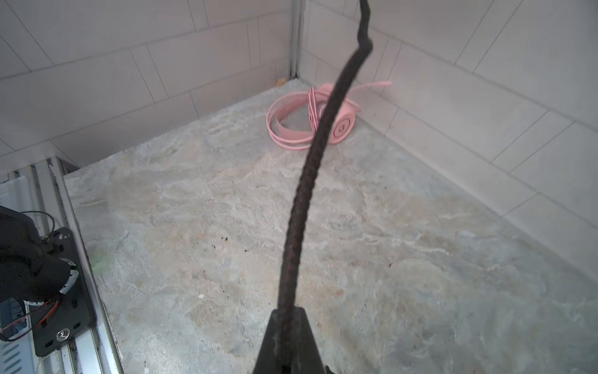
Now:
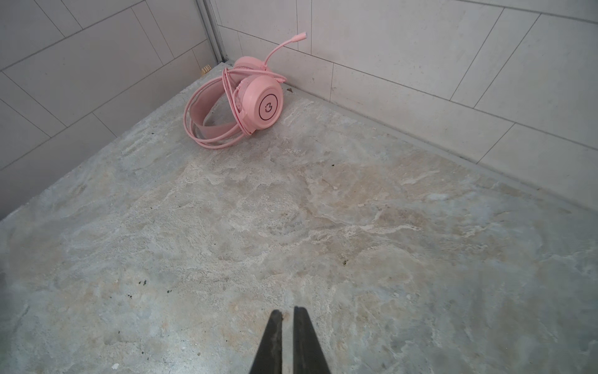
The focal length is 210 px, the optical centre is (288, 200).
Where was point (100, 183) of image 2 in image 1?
[189, 150]
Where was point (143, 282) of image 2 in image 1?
[225, 238]
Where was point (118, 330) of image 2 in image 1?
[203, 270]
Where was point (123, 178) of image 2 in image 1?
[209, 151]
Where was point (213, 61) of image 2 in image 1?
[287, 75]
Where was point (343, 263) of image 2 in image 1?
[388, 265]
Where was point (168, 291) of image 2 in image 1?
[245, 250]
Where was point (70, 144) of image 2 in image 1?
[165, 112]
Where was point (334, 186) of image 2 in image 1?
[385, 204]
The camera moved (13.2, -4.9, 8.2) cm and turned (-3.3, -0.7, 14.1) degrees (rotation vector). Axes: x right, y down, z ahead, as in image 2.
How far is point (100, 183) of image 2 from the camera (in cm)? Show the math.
Match in image 1: (189, 150)
Lens distortion: small
Without the rotation = (189, 150) rotated by (3.3, 0.7, -14.1) degrees = (180, 163)
Parallax in x = 180 - 100 = 80 px
Pixels from centre = 180 - 288 = -108 px
Depth = (focal length × move right - pixels from centre × move ahead) / parallax = (210 × 13.2 - (-108) × 8.2) / 80 = (2772 - (-885.6)) / 80 = 3657.6 / 80 = 45.7 cm
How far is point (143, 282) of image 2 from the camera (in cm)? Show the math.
Match in image 1: (225, 238)
Lens distortion: small, but non-square pixels can throw off triangulation
Depth ≈ 33.9 cm
